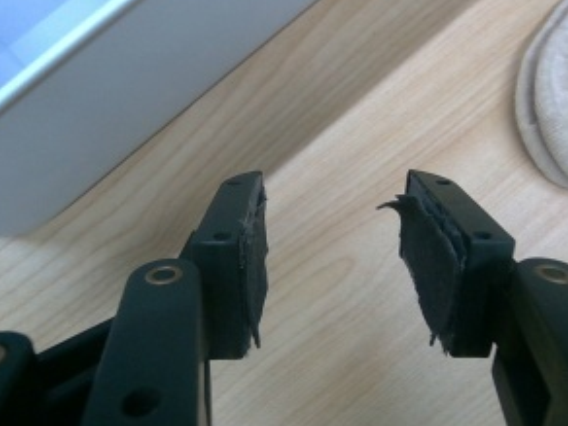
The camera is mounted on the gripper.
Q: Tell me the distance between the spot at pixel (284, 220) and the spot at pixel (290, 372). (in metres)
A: 0.060 m.
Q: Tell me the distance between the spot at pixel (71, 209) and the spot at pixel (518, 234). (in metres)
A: 0.184 m.
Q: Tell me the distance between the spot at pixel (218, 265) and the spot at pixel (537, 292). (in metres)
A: 0.056 m.
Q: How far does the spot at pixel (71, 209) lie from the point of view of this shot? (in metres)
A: 0.178 m.
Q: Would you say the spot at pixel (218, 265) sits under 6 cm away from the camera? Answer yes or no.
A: No.
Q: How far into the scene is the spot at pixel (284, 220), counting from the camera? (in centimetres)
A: 17.3 cm.
